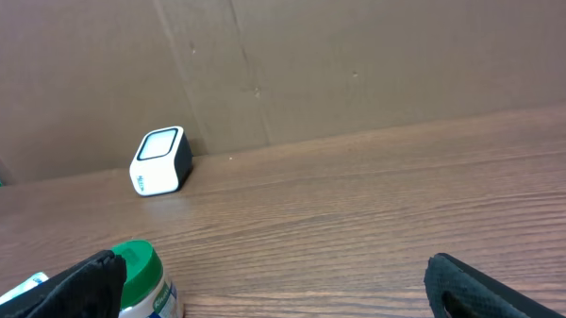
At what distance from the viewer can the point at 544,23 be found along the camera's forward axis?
18.89 inches

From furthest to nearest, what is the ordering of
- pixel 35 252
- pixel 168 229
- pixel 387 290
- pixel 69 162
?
1. pixel 69 162
2. pixel 35 252
3. pixel 168 229
4. pixel 387 290

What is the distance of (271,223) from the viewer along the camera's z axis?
0.42 m

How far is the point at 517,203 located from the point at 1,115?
3.500 ft

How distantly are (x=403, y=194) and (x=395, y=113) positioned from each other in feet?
0.76

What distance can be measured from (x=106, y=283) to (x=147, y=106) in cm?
65.3

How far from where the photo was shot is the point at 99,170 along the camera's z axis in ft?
2.57

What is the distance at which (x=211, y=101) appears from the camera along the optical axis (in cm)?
63.7

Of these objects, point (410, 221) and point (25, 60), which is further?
point (25, 60)

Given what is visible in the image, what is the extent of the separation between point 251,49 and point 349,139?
254 millimetres

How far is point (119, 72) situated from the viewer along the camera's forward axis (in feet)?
2.10

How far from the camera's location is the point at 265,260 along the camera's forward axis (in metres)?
0.36

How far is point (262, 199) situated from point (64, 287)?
409 mm

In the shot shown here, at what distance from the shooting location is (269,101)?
0.62 meters

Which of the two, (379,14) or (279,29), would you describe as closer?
(379,14)

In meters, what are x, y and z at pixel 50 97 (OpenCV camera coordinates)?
(-0.543, -0.143, 0.703)

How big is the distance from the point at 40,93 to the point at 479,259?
0.90 metres

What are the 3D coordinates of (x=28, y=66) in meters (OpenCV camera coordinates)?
(-0.570, -0.207, 0.673)

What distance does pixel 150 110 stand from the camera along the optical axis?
0.67 metres

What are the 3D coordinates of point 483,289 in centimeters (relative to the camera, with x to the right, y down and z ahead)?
(4.7, 3.1, 7.2)

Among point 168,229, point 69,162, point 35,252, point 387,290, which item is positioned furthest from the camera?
point 69,162

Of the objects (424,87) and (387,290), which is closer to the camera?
(387,290)

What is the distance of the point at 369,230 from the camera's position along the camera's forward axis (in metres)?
0.36
